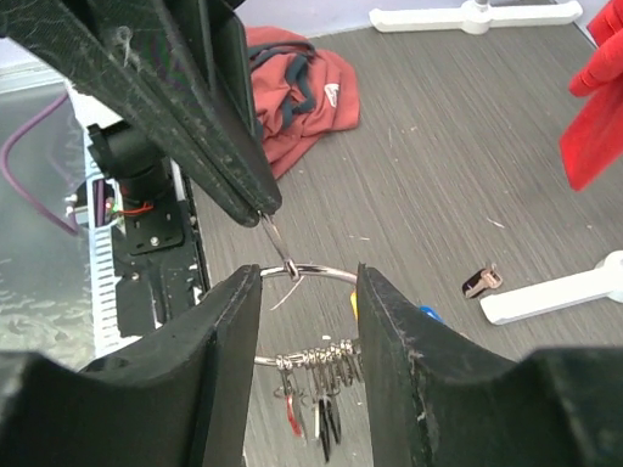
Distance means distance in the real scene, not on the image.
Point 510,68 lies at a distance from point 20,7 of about 79.0 cm.
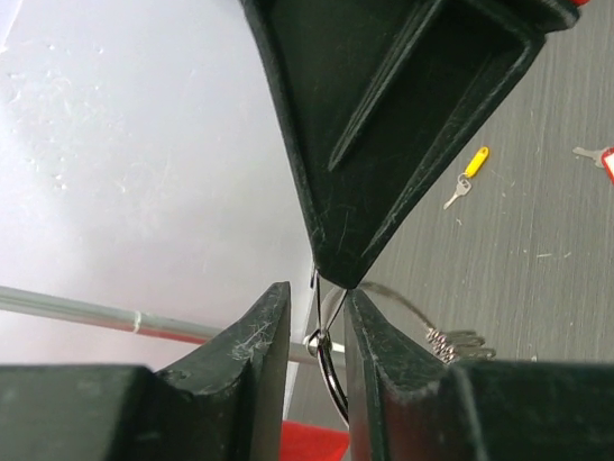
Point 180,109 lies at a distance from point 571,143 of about 57.9 cm.
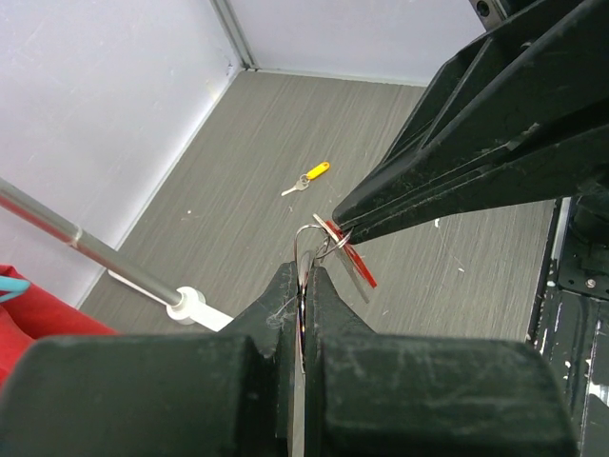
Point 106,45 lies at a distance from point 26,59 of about 13.4 cm.
